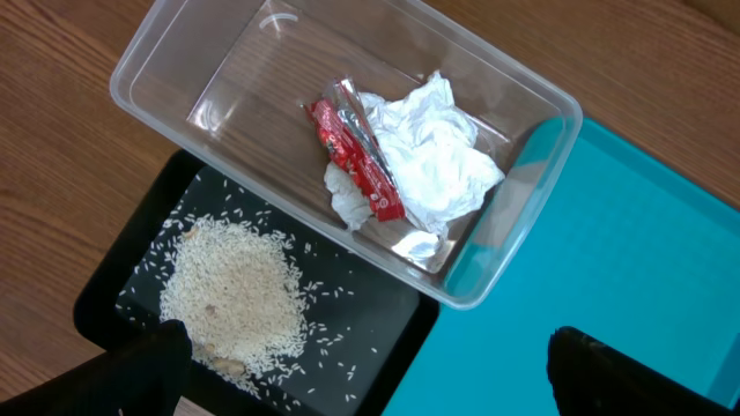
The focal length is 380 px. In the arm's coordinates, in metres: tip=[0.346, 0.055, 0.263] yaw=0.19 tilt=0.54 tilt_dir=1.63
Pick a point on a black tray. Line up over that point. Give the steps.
Black tray: at (389, 313)
Going straight down, the gripper lands at: (349, 265)
Offset right in the image ≈ 0.038 m
Offset up in the image ≈ -0.046 m
Image right, in the arm's axes = (cos(yaw), sin(yaw)) = (cos(0.19), sin(0.19)) = (0.982, 0.189)
Image up, in the arm's axes = (-sin(yaw), cos(yaw)) = (-0.189, 0.982)
Move = offset right × image right + offset up × image up = 0.038 × (0.982, 0.189) + (-0.046) × (-0.189, 0.982) = (0.046, -0.038) m
Target = tip + move = (0.346, 0.055) + (0.046, -0.038) = (0.392, 0.017) m
Distance to move = √(0.046² + (-0.038)²) = 0.060 m
Lined up before moving (within 0.02 m)? 0.060 ≥ 0.02, so no
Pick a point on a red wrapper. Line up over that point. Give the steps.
Red wrapper: at (335, 113)
Going straight down, the gripper lands at: (349, 265)
Offset right in the image ≈ -0.014 m
Offset up in the image ≈ 0.133 m
Image right, in the arm's axes = (cos(yaw), sin(yaw)) = (cos(0.19), sin(0.19)) = (0.982, 0.189)
Image up, in the arm's axes = (-sin(yaw), cos(yaw)) = (-0.189, 0.982)
Move = offset right × image right + offset up × image up = -0.014 × (0.982, 0.189) + 0.133 × (-0.189, 0.982) = (-0.039, 0.128) m
Target = tip + move = (0.346, 0.055) + (-0.039, 0.128) = (0.307, 0.183) m
Distance to move = √((-0.039)² + 0.128²) = 0.134 m
Lined up before moving (within 0.02 m)? 0.134 ≥ 0.02, so no
